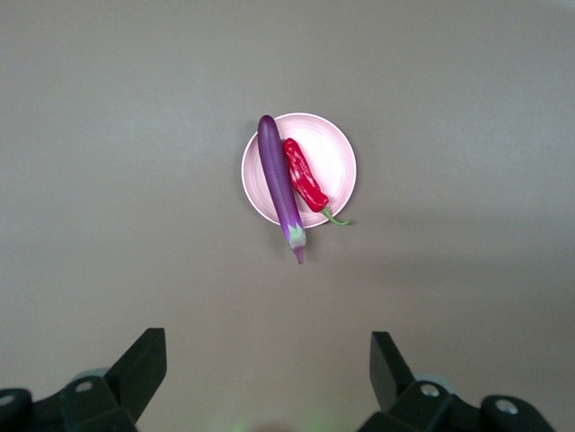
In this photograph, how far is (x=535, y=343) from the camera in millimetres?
658

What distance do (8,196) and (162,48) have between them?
40.6cm

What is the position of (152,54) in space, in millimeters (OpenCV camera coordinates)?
(-243, -290, 607)

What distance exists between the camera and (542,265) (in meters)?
0.634

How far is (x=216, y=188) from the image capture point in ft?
2.098

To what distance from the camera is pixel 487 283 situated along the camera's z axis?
0.643 meters

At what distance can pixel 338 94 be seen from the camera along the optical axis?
0.605m

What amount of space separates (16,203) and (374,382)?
76.3 centimetres

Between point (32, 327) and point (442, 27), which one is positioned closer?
point (442, 27)

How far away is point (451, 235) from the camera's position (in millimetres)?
633

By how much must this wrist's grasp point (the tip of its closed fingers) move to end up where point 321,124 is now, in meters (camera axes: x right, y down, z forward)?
(0.063, -0.225, 0.431)

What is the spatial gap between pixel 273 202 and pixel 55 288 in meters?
0.473

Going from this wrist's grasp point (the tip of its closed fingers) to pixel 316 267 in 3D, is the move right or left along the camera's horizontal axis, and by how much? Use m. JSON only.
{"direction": "right", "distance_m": 0.060}

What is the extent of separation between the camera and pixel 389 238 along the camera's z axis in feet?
2.096

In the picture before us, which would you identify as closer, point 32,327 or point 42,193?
point 42,193

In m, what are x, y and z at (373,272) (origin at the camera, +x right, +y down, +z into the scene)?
(0.155, 0.098, 0.650)

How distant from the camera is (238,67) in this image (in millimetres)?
605

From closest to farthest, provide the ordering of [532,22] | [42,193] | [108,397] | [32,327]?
[108,397], [532,22], [42,193], [32,327]

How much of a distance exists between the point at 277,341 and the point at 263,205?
0.885 ft

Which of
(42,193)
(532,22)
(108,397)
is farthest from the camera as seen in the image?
(42,193)

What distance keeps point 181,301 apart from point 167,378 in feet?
0.554

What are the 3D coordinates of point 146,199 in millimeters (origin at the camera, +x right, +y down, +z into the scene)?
(-267, -38, 647)

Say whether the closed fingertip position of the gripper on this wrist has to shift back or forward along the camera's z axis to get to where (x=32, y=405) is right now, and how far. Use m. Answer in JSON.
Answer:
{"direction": "back", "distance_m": 0.063}

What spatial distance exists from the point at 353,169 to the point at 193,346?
1.509 ft

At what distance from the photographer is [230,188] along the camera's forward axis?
63.8 cm

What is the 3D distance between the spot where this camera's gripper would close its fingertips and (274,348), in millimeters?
552

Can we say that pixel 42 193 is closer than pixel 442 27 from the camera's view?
No
